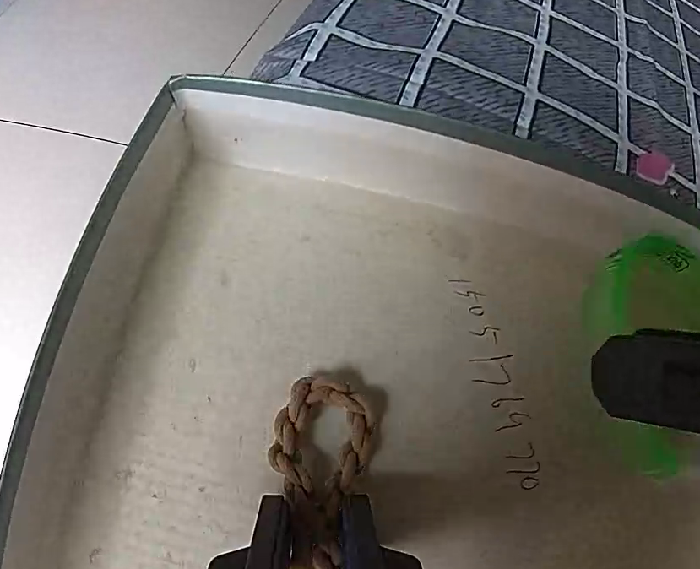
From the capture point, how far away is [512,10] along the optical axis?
220mm

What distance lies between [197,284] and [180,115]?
5.1cm

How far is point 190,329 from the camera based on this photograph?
138 millimetres

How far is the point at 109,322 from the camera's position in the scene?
0.12 metres

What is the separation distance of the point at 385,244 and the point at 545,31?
15.0 centimetres

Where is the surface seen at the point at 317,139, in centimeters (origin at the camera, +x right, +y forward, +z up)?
(-0.9, 15.1, 4.3)

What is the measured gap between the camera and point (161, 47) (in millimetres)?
952

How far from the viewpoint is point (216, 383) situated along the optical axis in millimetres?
133

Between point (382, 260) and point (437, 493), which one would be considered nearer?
point (437, 493)

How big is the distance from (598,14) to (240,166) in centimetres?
21.4

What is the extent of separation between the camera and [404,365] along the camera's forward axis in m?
0.14

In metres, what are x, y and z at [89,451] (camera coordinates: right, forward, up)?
(-0.068, 0.118, -0.041)

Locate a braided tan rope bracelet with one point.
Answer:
(322, 441)

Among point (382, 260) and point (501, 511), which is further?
point (382, 260)

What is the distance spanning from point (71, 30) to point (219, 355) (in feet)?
3.92

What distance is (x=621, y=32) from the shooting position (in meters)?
0.23

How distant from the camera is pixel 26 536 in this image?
0.09 meters
